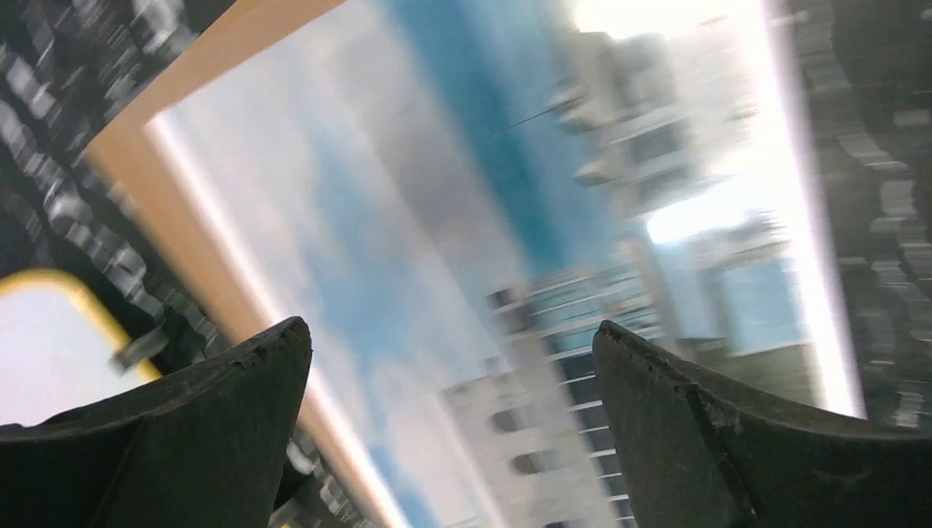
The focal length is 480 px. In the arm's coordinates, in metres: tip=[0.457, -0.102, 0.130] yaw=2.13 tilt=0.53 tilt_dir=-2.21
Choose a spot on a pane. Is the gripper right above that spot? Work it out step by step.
Pane: at (577, 365)
Spot straight below the gripper: (495, 228)
Offset right in the picture ~ 0.048 m
Offset up in the picture ~ -0.077 m
Picture right, in the arm's axes = (cos(yaw), sin(yaw)) = (cos(2.13), sin(2.13)) = (-0.531, 0.848)
Picture up, in the arm's axes = (-sin(yaw), cos(yaw)) = (-0.848, -0.531)
Move = offset right * picture right + offset up * picture up = 0.048 * (-0.531, 0.848) + (-0.077) * (-0.848, -0.531) = (0.040, 0.082) m
New position = tip + move = (0.457, -0.102) + (0.040, 0.082) = (0.497, -0.020) m
Distance to move = sqrt(0.040**2 + 0.082**2) = 0.091 m
Lined up (within 0.02 m)? 0.091 >= 0.02, so no
